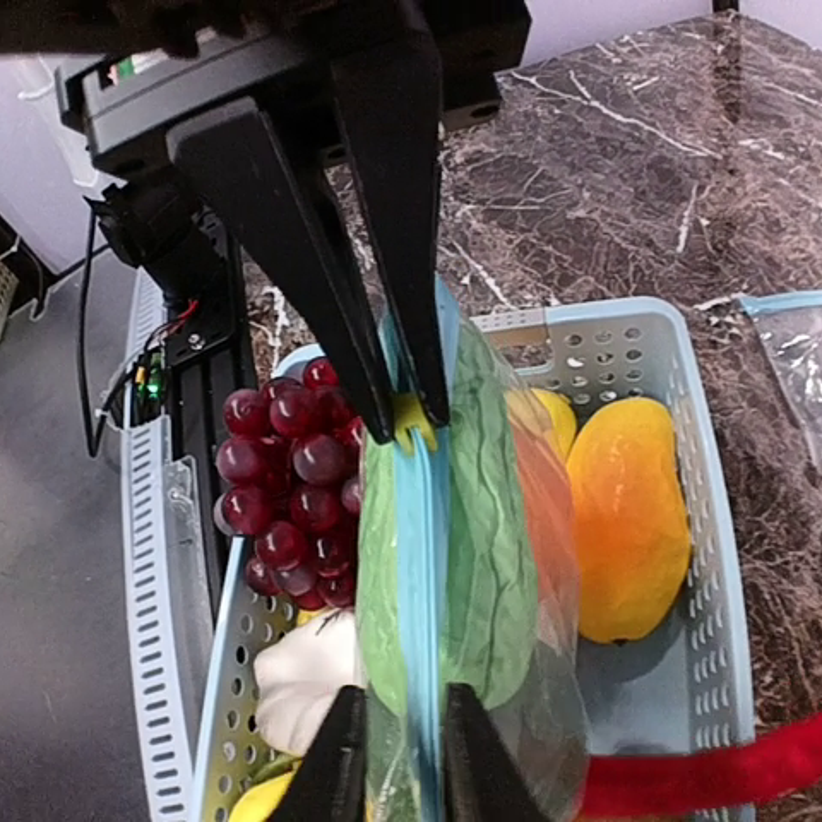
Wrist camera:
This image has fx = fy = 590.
Right or left: which way to slide the gripper toward the narrow light blue zipper strip @ (754, 307)? right
Is the gripper going to be short of the narrow light blue zipper strip @ (754, 307) even after moving 61 cm in the direction it points? Reply YES or NO. NO
